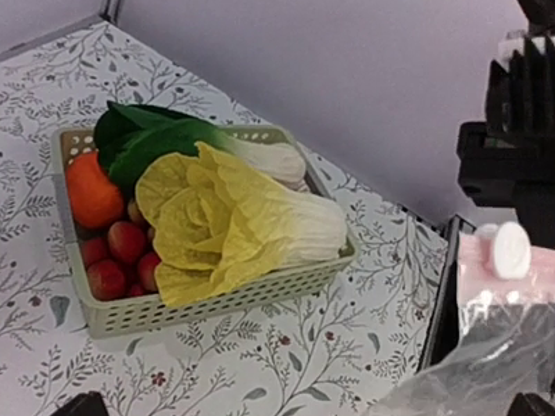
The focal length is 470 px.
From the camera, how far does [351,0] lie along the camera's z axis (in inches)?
25.13

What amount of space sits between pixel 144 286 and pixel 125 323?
0.126 feet

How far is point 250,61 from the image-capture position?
2.499 ft

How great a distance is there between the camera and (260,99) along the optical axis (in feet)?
2.601

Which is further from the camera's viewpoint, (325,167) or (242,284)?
(325,167)

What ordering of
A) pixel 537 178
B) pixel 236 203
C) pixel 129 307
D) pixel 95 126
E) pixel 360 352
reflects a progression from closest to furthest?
pixel 537 178 < pixel 236 203 < pixel 129 307 < pixel 95 126 < pixel 360 352

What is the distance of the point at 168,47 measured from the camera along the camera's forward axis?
2.677 feet

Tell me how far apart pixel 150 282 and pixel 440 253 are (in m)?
0.459

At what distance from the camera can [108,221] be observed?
17.45 inches

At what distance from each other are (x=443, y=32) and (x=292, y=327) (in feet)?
1.468

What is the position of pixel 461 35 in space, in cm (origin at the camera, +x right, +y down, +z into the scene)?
(25.6, -24.1, 59.8)

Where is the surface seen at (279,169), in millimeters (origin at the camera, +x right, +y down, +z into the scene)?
(2, -42, 521)

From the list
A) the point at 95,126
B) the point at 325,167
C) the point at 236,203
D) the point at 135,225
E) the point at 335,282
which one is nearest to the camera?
the point at 236,203

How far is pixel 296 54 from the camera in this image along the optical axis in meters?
0.721

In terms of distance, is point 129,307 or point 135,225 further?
point 135,225

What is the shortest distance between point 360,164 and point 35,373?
584 mm

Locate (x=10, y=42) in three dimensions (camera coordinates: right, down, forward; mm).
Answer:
(-420, -252, 628)

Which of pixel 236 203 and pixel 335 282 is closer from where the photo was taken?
pixel 236 203

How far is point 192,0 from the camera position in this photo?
74.4 cm

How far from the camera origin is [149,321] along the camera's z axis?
16.38 inches

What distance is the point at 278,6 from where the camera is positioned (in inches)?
27.12

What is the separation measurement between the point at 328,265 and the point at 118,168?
0.735ft

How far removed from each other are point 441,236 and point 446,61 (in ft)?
0.947
